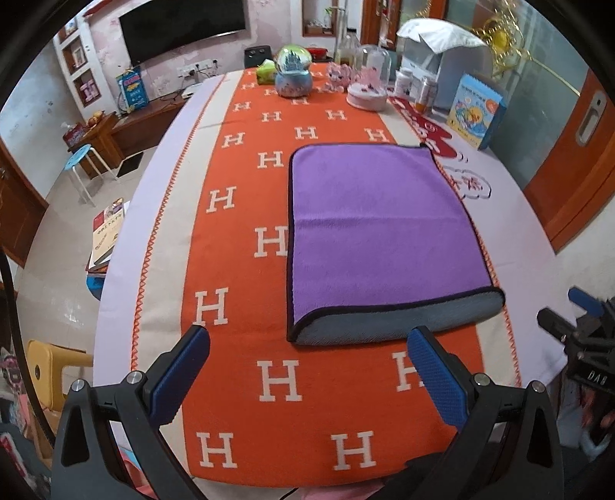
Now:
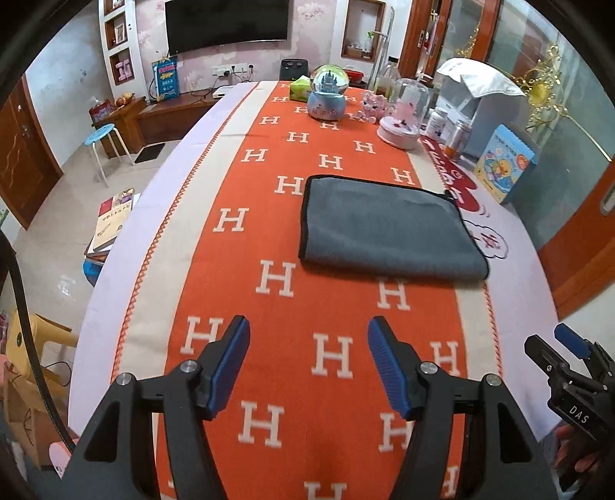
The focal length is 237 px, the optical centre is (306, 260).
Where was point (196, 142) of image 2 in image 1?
[176, 139]
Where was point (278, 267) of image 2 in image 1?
[272, 231]
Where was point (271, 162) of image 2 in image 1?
[249, 143]
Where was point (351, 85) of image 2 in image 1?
[314, 61]
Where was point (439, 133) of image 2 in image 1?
[407, 92]
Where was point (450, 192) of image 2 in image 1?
[426, 144]
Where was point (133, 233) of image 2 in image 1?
[132, 231]
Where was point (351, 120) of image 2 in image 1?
[320, 93]
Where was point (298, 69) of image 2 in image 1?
[261, 55]
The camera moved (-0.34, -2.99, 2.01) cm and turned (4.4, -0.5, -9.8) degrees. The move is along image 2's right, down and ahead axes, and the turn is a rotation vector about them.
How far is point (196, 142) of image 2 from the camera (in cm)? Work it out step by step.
Same point in image 1: (176, 139)
Lens distortion: too large to triangulate
Estimated depth: about 46.0 cm
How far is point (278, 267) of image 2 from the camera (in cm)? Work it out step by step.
Same point in image 1: (272, 231)
Lens distortion: small
With the camera's turn undone = (272, 231) rotated by (-4.4, 0.5, 9.8) degrees = (278, 244)
Parallax in y = 244 - 267 = -23 px
Pixels from centre = 244 - 260 = -16 px
Depth = (focal length * move down - pixels from centre * move ahead) / parallax = (237 * (-2.99) - (-16) * 2.01) / (-23) = (-708.63 - (-32.16)) / (-23) = -676.47 / (-23) = 29.4 cm
